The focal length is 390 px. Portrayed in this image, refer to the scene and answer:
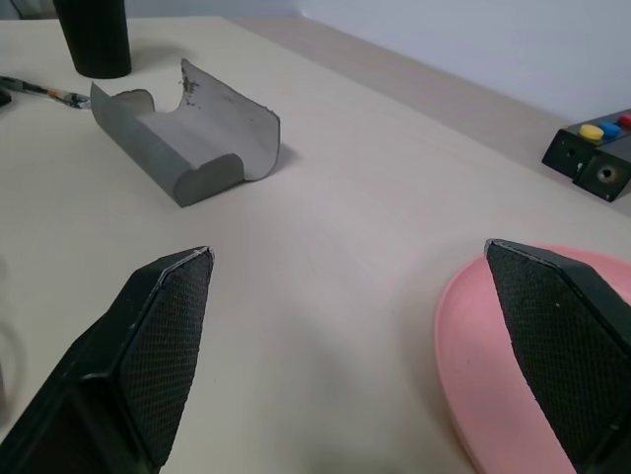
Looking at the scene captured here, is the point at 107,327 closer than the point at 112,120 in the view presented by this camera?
Yes

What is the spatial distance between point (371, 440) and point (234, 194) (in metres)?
0.21

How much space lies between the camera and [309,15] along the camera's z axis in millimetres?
859

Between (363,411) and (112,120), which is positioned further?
(112,120)

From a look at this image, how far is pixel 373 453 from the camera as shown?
169mm

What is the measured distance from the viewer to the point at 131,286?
0.07m

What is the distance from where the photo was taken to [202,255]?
3.77 inches

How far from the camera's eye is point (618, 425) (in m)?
0.06

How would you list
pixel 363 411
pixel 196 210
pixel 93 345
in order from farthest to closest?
pixel 196 210, pixel 363 411, pixel 93 345

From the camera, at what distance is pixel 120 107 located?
31.6cm

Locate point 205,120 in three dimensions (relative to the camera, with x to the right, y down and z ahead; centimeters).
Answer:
(-10.5, -11.8, 39.4)

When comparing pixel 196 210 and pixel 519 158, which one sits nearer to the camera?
pixel 196 210

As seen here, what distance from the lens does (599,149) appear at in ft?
1.26

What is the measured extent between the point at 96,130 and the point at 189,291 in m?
0.36

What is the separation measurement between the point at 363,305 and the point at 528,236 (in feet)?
0.59

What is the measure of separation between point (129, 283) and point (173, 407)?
0.03 m

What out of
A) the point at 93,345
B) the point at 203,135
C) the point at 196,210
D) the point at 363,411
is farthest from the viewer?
the point at 203,135

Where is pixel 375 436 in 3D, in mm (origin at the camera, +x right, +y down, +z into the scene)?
(30, 91, 175)

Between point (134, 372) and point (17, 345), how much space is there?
0.18 metres

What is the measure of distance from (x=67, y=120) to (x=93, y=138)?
0.05 meters

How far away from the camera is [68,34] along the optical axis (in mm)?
433

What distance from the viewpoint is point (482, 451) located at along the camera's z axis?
0.548 ft

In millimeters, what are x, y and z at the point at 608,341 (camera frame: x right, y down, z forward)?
(48, 17, 61)
